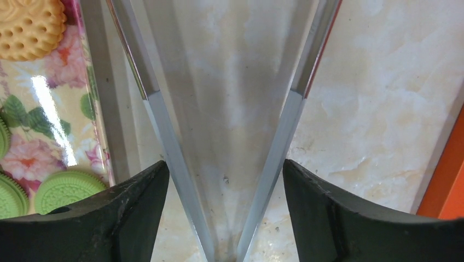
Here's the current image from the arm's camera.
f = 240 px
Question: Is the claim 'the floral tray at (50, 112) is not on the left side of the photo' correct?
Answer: No

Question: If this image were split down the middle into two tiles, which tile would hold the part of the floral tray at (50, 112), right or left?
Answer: Left

